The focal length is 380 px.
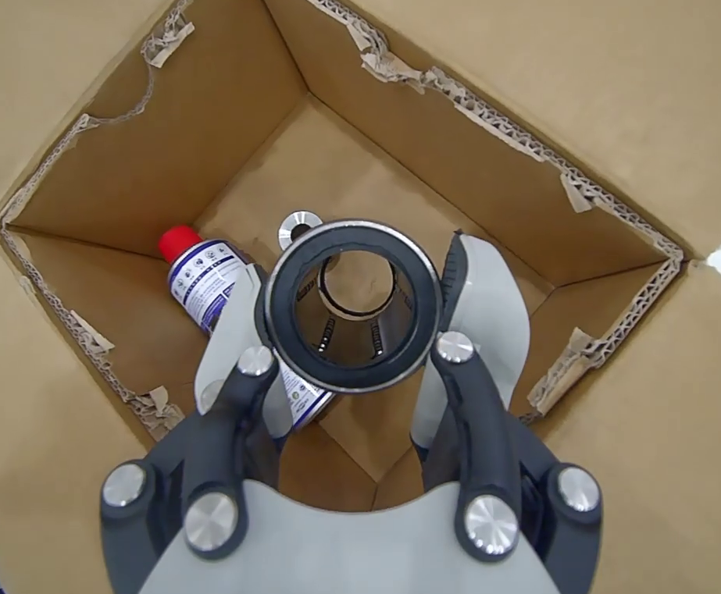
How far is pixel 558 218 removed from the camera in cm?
19.7

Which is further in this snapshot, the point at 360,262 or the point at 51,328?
the point at 360,262

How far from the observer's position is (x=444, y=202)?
0.317 metres

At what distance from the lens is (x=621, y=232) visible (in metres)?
0.161

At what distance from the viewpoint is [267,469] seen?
89mm

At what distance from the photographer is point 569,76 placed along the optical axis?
14.8cm

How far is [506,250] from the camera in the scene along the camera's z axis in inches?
12.12

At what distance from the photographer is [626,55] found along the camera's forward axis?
0.457ft

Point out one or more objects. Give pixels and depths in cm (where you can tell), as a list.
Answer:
- disc [298, 228]
- can [203, 275]: 28.5 cm
- hollow metal cylinder [355, 311]
- box [583, 64]: 14.5 cm

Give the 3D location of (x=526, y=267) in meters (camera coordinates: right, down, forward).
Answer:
(0.136, -0.024, 0.303)

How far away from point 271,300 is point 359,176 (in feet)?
0.831

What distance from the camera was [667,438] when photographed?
14.2cm

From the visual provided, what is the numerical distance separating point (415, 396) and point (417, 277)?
23.1 cm

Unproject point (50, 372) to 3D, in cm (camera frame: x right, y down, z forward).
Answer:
(-16.3, 4.0, 19.5)

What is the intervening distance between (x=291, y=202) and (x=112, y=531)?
0.306 m

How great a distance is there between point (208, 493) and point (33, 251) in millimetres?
243

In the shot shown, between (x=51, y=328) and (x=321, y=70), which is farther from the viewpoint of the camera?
(x=321, y=70)
